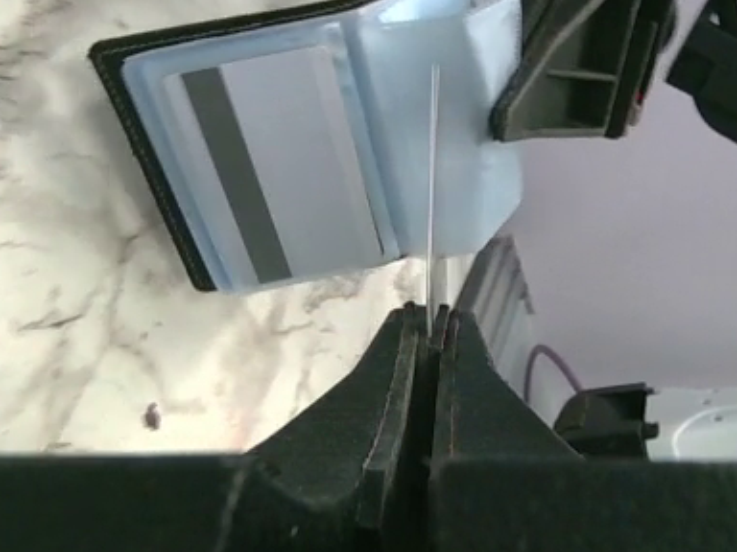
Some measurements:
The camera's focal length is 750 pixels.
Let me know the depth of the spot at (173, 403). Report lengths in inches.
Roughly 12.0 in.
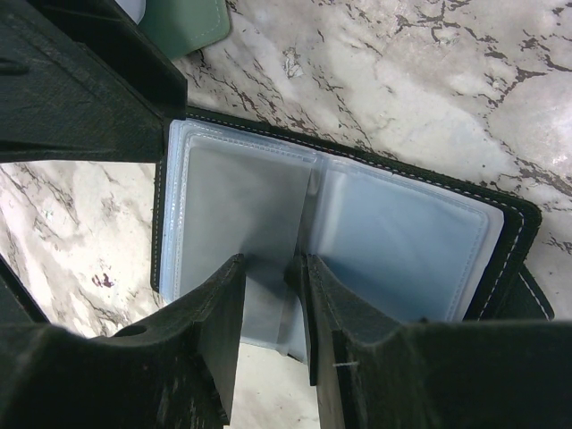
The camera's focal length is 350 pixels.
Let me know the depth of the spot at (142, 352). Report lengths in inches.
Roughly 1.9 in.
